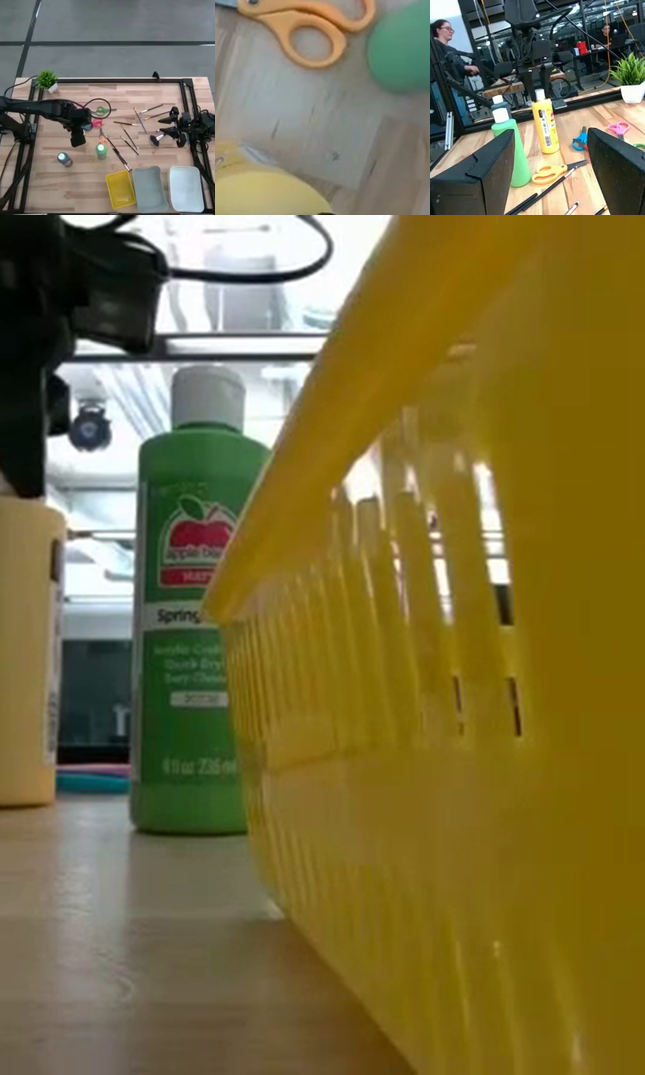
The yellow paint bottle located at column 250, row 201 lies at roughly 11.1 centimeters from the camera.
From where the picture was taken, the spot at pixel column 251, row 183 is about 11.3 centimeters away.
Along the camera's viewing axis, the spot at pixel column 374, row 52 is 25.6 centimeters out.
